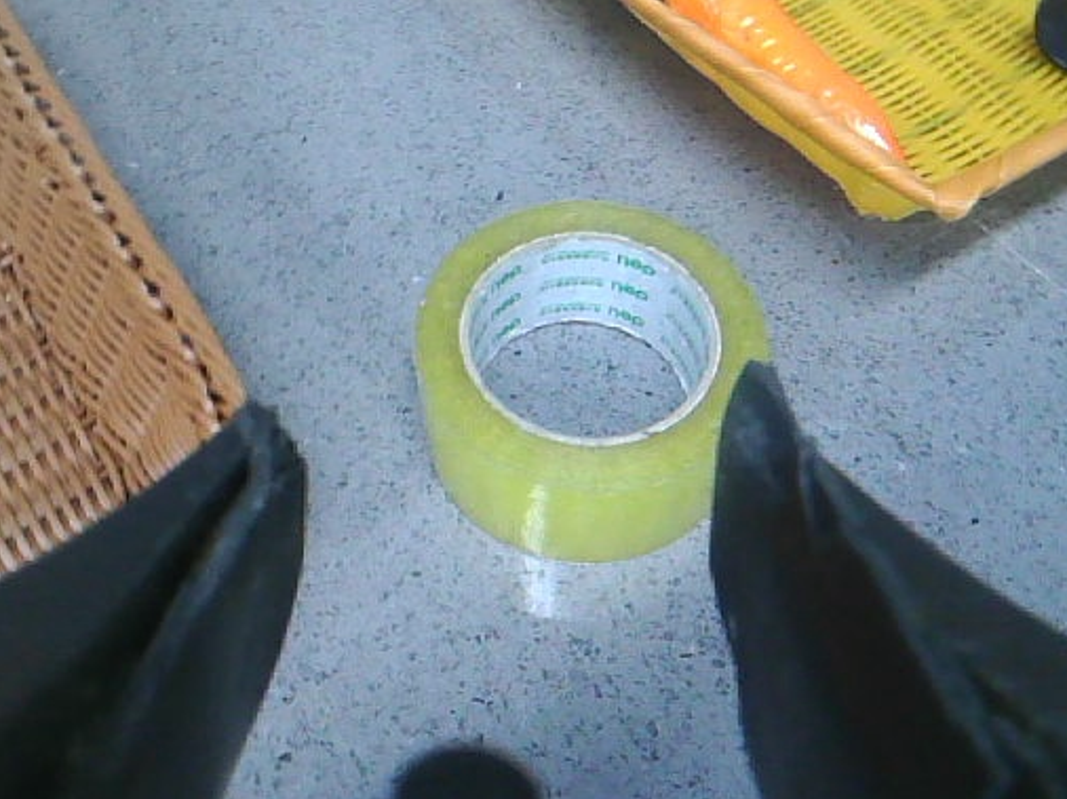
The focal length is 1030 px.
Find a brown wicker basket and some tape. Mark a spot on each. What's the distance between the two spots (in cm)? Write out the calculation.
Brown wicker basket: at (43, 365), depth ≈ 34.9 cm
Tape: at (604, 264), depth ≈ 35.8 cm
Offset across the image ≈ 19.2 cm
Depth offset = 35.8 - 34.9 = 0.9 cm
Distance = √(offset across the image² + depth offset²) = √(19.2² + 0.9²) = 19.2 cm
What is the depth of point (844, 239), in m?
0.410
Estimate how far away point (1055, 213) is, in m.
0.420
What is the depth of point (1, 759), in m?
0.060
